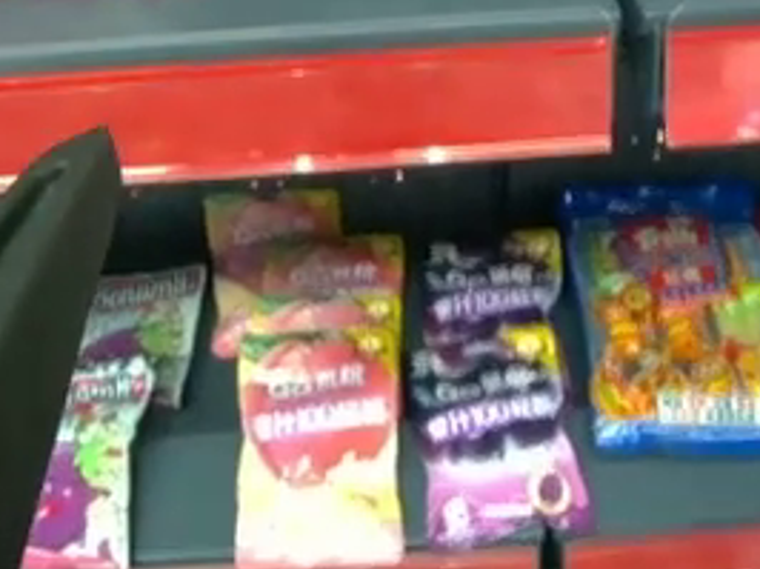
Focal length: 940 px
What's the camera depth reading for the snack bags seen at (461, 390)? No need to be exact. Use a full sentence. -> The camera sees the snack bags seen at (461, 390) at a depth of 67 cm.
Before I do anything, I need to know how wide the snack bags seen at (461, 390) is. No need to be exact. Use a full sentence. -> A gripper closing on the snack bags seen at (461, 390) needs an opening of about 11 cm.
